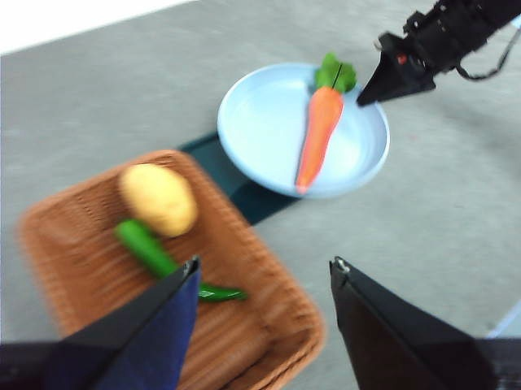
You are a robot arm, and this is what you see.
Q1. What's your best estimate of how long the yellow-tan potato at (x=158, y=195) is? Give it in millimeters. No need to be exact.
A1. 96

Q2. Any idea how wide the yellow-tan potato at (x=158, y=195) is? Give it in millimeters. No need to be exact.
A2. 65

Q3. distance from camera to the brown wicker basket at (x=254, y=343)? Give it in millimeters. No need to be exact.
A3. 379

